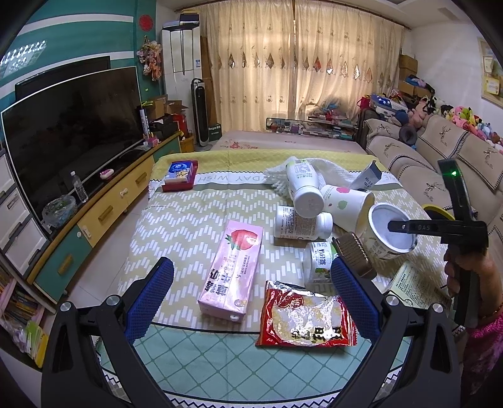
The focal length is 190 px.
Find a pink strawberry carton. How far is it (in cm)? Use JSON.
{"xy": [234, 267], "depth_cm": 20.5}
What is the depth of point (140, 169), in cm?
144.7
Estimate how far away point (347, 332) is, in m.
0.154
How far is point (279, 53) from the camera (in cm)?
204.2
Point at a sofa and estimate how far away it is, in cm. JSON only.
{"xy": [409, 163], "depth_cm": 113.6}
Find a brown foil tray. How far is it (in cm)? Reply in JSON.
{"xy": [354, 256], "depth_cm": 18.8}
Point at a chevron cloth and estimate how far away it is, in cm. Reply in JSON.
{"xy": [189, 226], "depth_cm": 30.8}
